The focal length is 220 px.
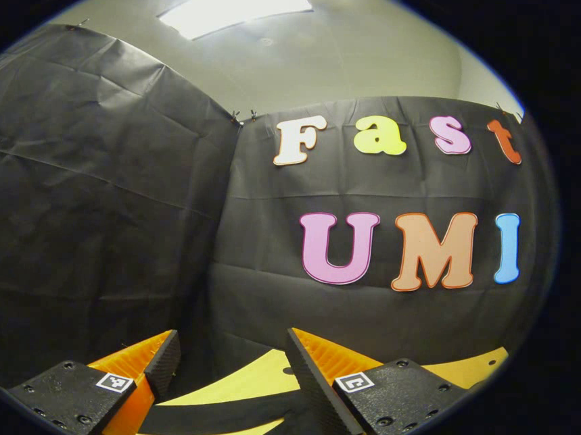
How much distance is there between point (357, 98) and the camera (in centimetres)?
98.5

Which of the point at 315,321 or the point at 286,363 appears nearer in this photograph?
the point at 286,363

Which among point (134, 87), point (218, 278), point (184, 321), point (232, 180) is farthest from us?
point (232, 180)

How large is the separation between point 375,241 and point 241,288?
0.584m

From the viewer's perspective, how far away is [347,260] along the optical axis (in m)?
0.757

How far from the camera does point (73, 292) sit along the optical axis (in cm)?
30.5

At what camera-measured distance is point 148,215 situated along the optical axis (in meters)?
0.606

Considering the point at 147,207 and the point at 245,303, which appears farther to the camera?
the point at 245,303

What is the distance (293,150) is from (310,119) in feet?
0.823

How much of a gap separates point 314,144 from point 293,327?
3.022ft

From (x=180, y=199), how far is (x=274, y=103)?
1042 millimetres

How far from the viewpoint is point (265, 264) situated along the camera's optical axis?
88.0 cm

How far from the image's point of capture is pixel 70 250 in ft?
1.051

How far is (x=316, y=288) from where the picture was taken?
2.466ft

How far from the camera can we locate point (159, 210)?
65.6 cm

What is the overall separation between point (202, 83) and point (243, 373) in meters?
1.825

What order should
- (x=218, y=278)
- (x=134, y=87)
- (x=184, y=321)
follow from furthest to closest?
(x=218, y=278)
(x=184, y=321)
(x=134, y=87)

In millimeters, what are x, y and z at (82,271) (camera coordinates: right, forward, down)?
(-536, 347, 161)

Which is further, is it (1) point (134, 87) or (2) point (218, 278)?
(2) point (218, 278)

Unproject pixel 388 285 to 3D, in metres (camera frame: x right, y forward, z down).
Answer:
(0.356, 0.663, 0.253)

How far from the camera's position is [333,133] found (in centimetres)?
97.5

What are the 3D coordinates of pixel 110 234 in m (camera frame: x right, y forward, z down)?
(-0.511, 0.457, 0.050)

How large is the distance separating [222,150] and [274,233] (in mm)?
607
